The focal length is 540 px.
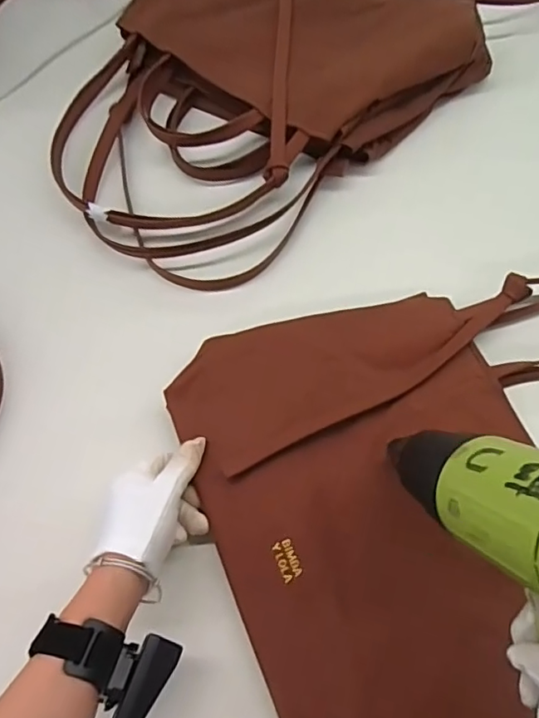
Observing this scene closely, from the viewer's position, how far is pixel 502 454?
0.29 meters

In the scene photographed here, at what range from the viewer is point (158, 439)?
0.67 meters

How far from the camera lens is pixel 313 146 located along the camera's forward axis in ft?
2.05

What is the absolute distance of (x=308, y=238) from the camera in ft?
2.06

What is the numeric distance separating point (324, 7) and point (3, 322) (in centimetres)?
54.2

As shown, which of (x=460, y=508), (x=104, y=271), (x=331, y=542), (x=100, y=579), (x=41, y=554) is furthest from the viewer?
(x=104, y=271)

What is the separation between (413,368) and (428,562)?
174mm

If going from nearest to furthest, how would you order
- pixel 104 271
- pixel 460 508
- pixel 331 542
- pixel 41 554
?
pixel 460 508 → pixel 331 542 → pixel 41 554 → pixel 104 271

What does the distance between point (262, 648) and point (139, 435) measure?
1.030 ft

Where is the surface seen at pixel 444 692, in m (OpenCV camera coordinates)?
(0.127, 0.242, 0.378)

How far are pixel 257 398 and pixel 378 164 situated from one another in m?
0.34

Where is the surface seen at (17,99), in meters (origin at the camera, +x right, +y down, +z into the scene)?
(-0.324, -0.335, 0.727)

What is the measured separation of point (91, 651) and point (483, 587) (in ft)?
0.93

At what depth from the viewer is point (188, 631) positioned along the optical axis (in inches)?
17.70

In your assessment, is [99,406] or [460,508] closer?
[460,508]

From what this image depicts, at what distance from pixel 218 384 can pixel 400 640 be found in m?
0.26

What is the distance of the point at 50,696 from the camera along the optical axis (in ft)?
1.11

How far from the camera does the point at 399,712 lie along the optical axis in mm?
381

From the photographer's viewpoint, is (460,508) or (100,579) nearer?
(460,508)

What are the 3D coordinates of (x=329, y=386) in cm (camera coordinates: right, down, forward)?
(5.6, 2.5, 49.8)

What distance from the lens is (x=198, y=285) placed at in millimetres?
605

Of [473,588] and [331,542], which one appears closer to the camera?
[473,588]

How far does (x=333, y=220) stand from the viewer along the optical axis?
2.059ft
